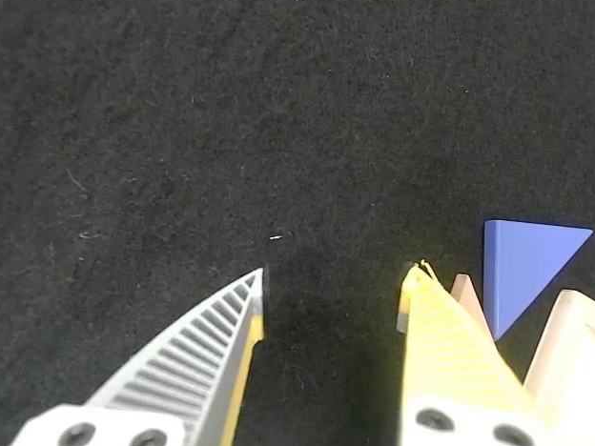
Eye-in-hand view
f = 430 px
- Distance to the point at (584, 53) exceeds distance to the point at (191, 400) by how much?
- 11.7 cm
